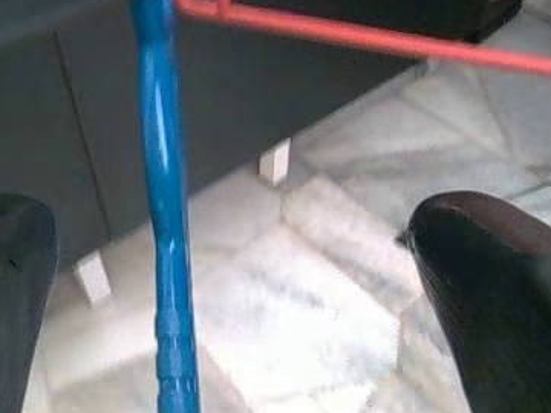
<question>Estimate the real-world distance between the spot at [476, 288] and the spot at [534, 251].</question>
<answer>approximately 11 millimeters</answer>
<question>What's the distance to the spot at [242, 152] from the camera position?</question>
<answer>approximately 822 millimeters</answer>
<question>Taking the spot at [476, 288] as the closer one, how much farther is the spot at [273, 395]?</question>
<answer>approximately 786 millimeters</answer>
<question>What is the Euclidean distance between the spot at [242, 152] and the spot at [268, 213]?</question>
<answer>approximately 275 millimeters</answer>
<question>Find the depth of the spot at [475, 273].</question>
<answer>approximately 87 millimeters</answer>
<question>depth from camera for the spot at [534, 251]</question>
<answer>approximately 78 millimeters</answer>
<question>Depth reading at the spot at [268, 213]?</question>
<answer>approximately 1081 millimeters</answer>
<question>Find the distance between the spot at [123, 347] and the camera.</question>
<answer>approximately 907 millimeters</answer>
